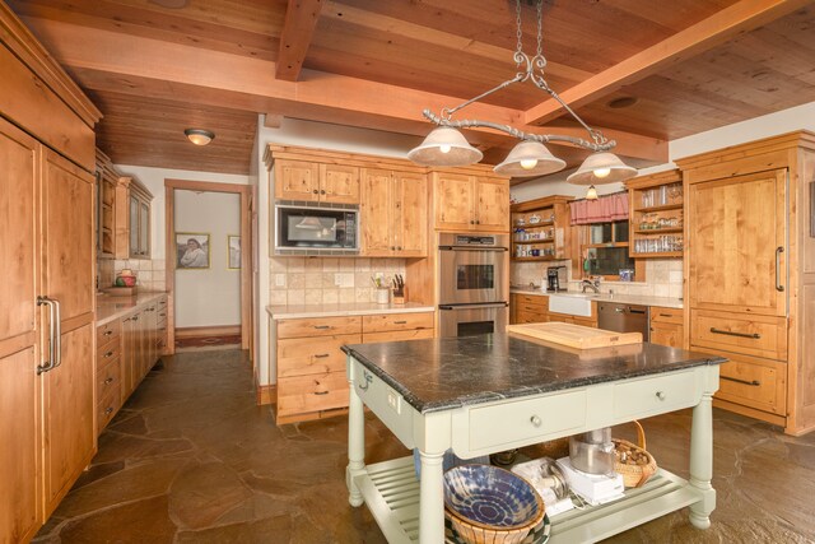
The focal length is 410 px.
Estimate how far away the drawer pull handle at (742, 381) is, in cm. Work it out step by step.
Edges: (720, 378), (760, 384)
Real span ≈ 31.8 cm
Span in pixels = √((760 - 720)² + (384 - 378)²) = 40 px
Depth = focal length × real span / span in pixels = 410 × 31.8 / 40 = 325.9 cm
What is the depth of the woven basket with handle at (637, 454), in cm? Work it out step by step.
Edges: (633, 421), (653, 474)
Real span ≈ 26.4 cm
Span in pixels = √((653 - 633)² + (474 - 421)²) = 57 px
Depth = focal length × real span / span in pixels = 410 × 26.4 / 57 = 189.9 cm
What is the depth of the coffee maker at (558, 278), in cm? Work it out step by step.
Edges: (557, 265), (557, 291)
Real span ≈ 35.6 cm
Span in pixels = 291 - 265 = 26 px
Depth = focal length × real span / span in pixels = 410 × 35.6 / 26 = 561.4 cm
